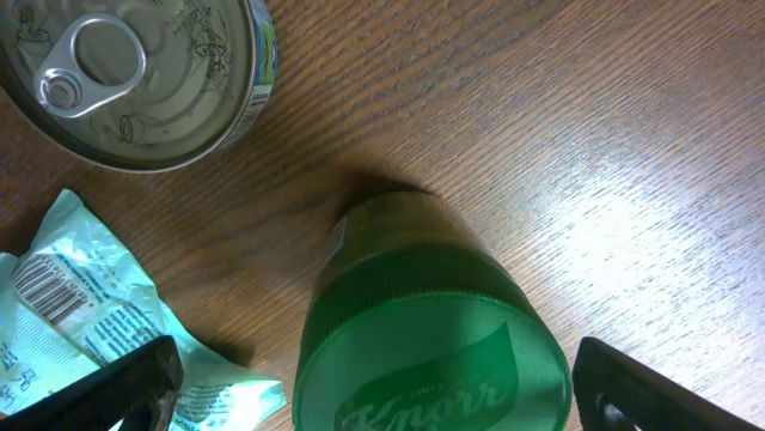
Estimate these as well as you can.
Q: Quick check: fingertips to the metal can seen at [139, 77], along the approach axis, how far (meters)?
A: 0.049 m
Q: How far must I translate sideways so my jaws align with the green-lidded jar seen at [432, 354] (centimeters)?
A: right 1.2 cm
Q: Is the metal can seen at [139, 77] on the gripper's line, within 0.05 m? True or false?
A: false
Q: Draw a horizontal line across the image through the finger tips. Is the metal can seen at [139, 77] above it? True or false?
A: true
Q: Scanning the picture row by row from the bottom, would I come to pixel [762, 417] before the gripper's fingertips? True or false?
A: true
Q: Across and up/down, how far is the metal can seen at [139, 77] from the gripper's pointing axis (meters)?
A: left 0.071 m, then up 0.061 m
